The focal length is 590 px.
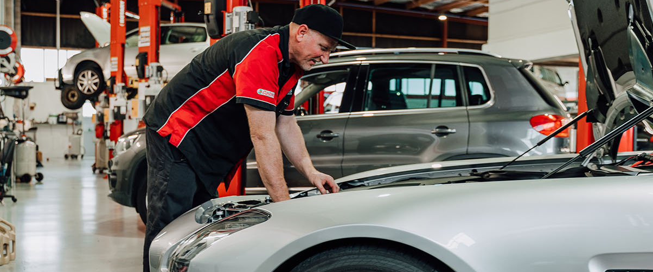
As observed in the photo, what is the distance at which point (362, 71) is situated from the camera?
4.13 m

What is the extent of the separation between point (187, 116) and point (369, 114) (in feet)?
6.60

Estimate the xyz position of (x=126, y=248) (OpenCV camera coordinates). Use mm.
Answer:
(-1454, 818, 4237)

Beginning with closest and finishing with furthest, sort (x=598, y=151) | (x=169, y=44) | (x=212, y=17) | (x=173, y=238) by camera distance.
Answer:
(x=173, y=238) < (x=598, y=151) < (x=212, y=17) < (x=169, y=44)

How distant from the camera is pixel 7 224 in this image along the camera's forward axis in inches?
148

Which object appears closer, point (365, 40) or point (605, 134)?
point (605, 134)

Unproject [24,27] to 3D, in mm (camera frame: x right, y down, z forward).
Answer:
(-9039, -3234, 17462)

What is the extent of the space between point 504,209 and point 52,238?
4.19 metres

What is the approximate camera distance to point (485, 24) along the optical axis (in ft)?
68.2

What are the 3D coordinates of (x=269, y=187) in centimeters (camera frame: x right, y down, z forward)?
(-19, 17, 193)

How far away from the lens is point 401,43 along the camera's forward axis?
65.1 ft

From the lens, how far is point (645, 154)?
7.25ft

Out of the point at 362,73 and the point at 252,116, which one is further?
the point at 362,73

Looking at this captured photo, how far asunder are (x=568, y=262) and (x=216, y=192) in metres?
1.55

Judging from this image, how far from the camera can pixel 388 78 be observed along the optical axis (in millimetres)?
4122

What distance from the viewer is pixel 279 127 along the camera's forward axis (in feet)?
7.65

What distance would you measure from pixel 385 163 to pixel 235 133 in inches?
73.7

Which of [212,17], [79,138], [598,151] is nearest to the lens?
[598,151]

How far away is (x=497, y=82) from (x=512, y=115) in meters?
0.24

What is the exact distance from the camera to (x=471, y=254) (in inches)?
52.8

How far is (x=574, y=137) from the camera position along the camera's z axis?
4.30 m

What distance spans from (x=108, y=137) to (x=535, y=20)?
323 inches

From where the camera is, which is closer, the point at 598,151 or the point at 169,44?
the point at 598,151
